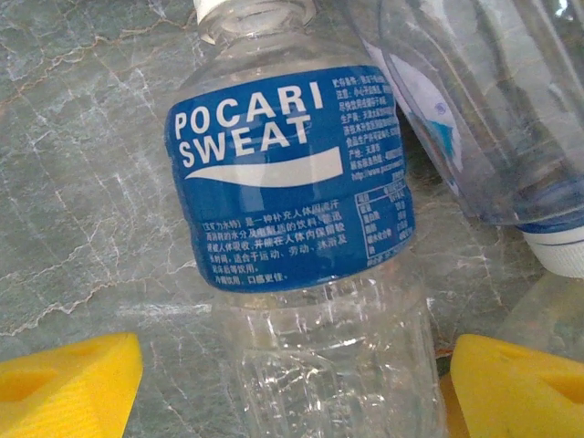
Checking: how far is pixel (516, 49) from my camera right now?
Roughly 3.4in.

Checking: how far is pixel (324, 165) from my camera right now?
Roughly 3.0in.

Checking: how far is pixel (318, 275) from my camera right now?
Roughly 3.1in.

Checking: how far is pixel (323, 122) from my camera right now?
Roughly 3.0in.

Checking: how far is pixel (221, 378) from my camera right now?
Roughly 6.1in.

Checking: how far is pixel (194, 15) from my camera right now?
Roughly 5.0in.

